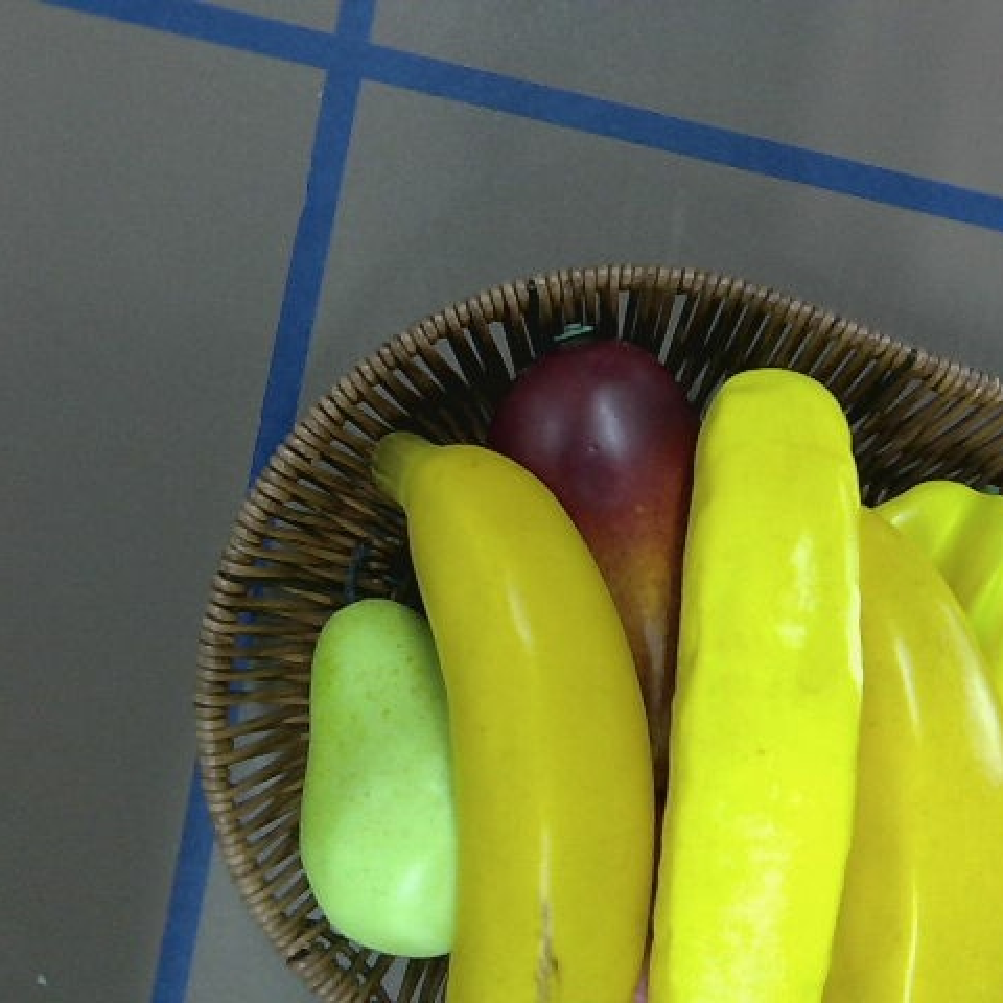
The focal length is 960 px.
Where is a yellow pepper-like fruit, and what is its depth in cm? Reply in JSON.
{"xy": [999, 577], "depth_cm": 25.2}
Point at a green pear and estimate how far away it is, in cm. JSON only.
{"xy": [375, 774], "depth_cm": 23.5}
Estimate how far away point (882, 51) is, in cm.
29.3
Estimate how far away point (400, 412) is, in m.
0.263
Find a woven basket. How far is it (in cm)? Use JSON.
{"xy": [278, 565], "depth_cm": 26.2}
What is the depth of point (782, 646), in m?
0.188
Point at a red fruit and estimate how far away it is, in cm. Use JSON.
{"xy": [607, 450], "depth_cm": 23.7}
